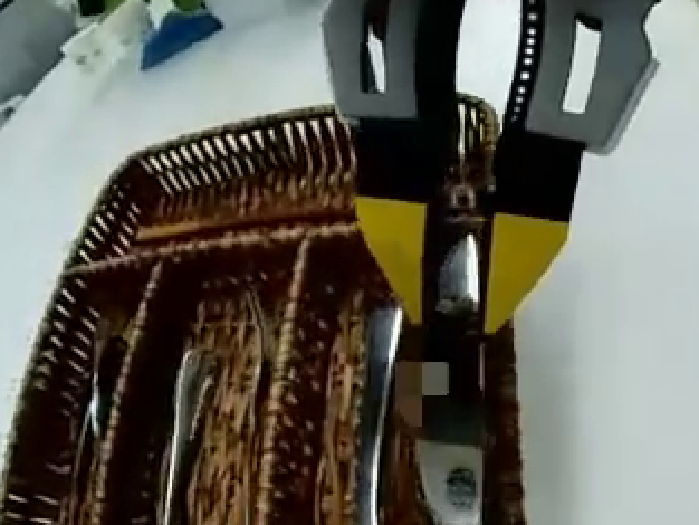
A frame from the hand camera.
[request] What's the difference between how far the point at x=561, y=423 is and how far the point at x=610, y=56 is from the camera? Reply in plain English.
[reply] 8.1 cm farther.
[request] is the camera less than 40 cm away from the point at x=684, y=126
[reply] yes
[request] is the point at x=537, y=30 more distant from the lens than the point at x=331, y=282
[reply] no
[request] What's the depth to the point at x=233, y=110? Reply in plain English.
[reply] 40.5 cm from the camera.
